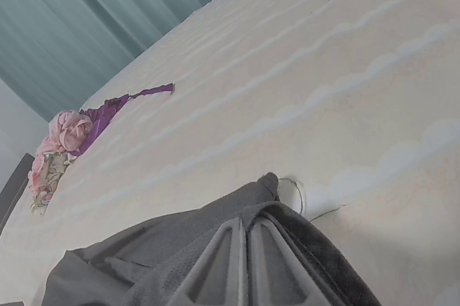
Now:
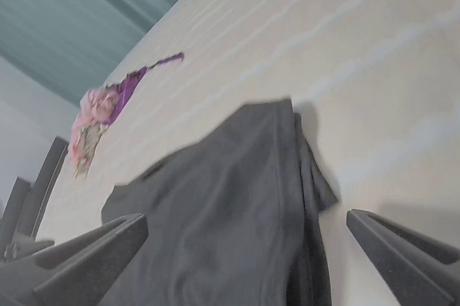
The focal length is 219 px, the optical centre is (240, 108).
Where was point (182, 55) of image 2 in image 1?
[172, 86]
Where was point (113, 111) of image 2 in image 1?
[85, 140]
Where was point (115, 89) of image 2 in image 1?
[89, 115]
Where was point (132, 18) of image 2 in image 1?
[123, 42]
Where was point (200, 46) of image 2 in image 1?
[196, 79]
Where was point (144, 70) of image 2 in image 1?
[125, 98]
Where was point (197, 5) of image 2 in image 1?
[194, 34]
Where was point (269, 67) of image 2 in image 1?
[303, 117]
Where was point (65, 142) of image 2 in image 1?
[35, 161]
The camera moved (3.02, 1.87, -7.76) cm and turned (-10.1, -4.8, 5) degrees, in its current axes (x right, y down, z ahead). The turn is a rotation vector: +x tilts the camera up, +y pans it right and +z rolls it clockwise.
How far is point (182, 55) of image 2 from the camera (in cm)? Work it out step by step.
Match in image 1: (172, 86)
Lens distortion: small
Corrected for the turn = (172, 86) rotated by (10.1, 4.8, -5) degrees = (187, 52)
Disparity in x = 187 - 182 = 5 px, too small to triangulate
Depth ≈ 47.1 cm
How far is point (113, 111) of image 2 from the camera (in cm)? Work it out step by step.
Match in image 1: (85, 140)
Lens distortion: too large to triangulate
Depth ≈ 66.0 cm
